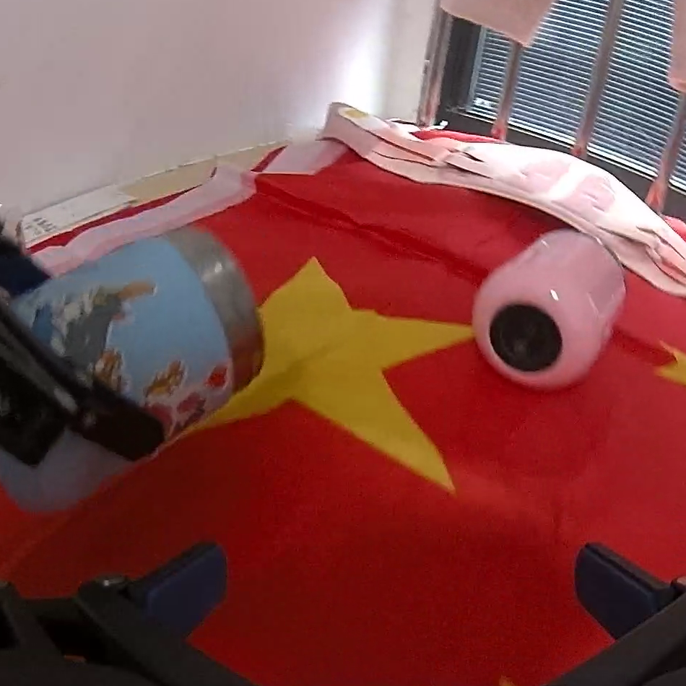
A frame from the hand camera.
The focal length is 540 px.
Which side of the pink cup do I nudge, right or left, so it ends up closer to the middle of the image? right
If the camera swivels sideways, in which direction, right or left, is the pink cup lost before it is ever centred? left
